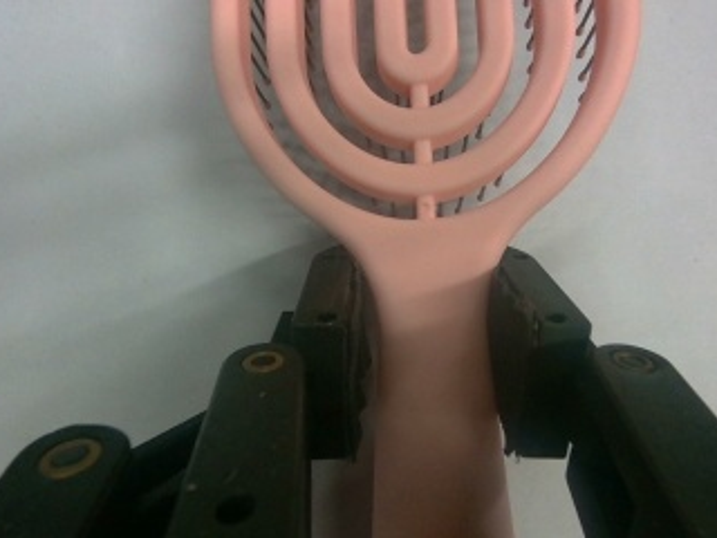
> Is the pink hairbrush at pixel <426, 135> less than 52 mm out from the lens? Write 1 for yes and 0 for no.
0
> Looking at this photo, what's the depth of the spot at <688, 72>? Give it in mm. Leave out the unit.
129
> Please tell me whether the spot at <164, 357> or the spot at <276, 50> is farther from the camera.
spot at <164, 357>
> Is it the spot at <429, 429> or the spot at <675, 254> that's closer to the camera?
spot at <429, 429>
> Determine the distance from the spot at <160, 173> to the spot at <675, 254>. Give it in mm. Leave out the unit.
127
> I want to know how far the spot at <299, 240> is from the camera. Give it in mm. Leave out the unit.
111
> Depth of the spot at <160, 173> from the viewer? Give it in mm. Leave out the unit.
110
